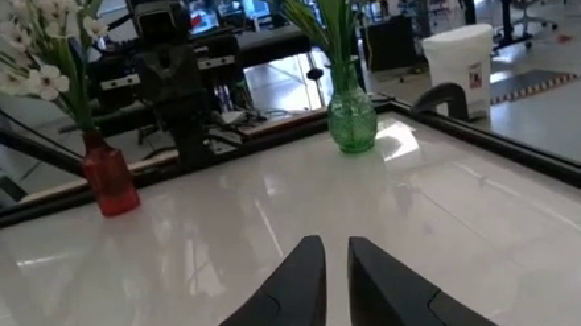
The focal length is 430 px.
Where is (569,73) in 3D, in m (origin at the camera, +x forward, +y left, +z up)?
(3.436, -2.246, 0.721)

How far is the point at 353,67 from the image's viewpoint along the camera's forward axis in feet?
2.016

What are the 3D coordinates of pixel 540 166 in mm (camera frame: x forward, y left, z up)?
(455, -268, -4)

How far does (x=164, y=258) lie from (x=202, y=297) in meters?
0.110

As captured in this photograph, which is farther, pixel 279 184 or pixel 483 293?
pixel 279 184

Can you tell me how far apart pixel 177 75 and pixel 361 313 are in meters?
0.505

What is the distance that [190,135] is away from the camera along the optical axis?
2.401 feet

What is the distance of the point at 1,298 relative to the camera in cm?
48.1

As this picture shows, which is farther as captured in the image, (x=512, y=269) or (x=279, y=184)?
(x=279, y=184)

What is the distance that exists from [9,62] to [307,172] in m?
0.388

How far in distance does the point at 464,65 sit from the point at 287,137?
2.467 m

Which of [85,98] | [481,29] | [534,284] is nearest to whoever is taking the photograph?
[534,284]

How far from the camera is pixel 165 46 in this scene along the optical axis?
0.556 m

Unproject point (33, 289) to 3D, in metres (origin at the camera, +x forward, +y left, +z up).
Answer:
(0.487, 0.293, -0.145)

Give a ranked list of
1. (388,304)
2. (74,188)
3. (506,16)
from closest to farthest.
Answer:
(388,304) < (74,188) < (506,16)

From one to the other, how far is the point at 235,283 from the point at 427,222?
0.195 metres

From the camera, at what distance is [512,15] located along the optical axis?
519.1 centimetres

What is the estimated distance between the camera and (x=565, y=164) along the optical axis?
435 mm

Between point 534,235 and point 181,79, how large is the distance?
0.433m

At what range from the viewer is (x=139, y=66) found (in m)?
0.541

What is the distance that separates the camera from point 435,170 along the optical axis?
52.4 cm

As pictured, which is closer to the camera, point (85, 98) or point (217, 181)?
point (85, 98)

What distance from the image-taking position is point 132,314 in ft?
1.290
